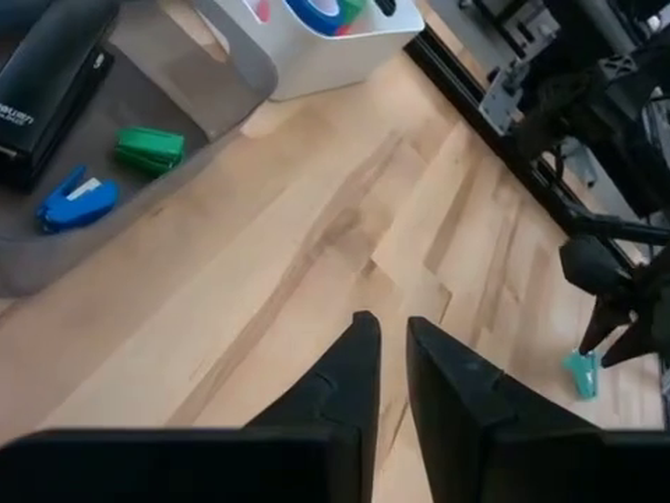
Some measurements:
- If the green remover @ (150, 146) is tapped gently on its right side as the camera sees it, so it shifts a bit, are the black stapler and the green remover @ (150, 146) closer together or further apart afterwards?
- closer together
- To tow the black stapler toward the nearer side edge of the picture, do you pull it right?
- no
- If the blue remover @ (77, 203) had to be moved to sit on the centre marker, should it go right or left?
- right
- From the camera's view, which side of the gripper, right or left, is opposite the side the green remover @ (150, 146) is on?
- right
